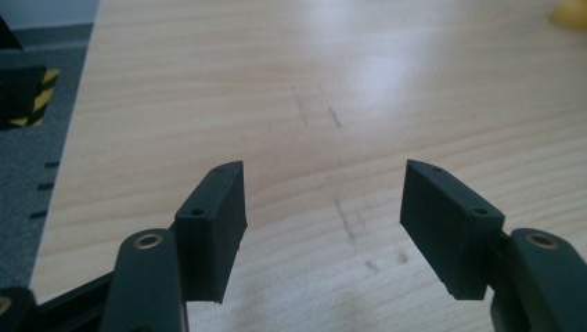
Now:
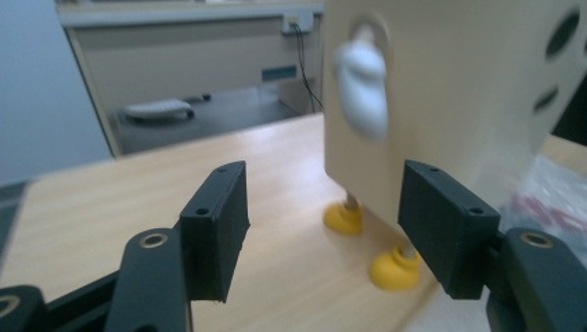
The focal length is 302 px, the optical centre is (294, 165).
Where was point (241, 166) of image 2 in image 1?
on the gripper
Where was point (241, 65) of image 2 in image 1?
out of view
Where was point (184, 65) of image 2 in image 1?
out of view
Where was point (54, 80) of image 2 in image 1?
out of view
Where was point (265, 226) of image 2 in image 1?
[397, 58]
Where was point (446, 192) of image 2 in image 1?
on the gripper
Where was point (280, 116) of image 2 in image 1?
out of view
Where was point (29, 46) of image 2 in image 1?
out of view
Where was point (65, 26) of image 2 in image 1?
out of view
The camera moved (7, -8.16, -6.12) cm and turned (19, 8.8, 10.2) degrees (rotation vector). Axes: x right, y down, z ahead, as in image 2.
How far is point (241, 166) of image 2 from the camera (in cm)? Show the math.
In image 1: it moves with the camera, so can't triangulate
Depth by eye ≈ 9.8 cm
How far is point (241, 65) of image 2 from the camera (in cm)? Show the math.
In image 1: out of view, so can't triangulate
Depth by eye ≈ 152.2 cm
